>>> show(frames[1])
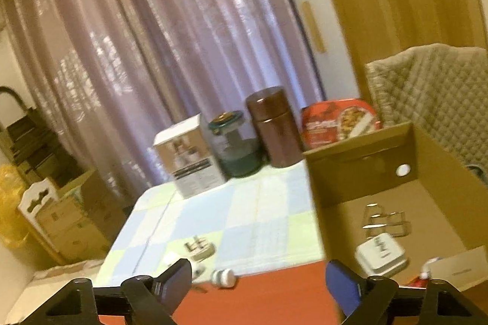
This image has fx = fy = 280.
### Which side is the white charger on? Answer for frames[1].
right

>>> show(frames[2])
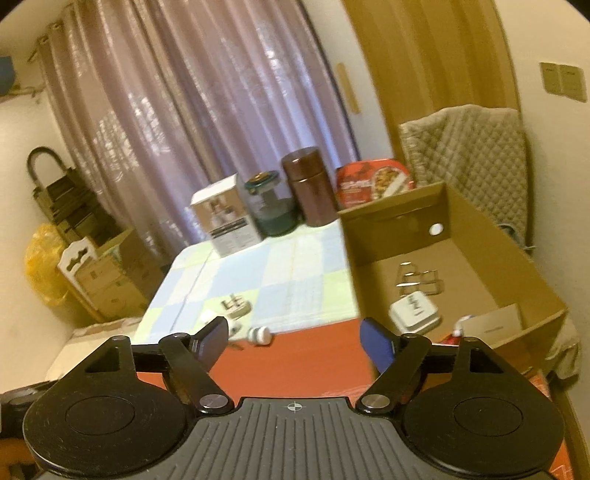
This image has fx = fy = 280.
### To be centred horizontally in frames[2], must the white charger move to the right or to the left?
left

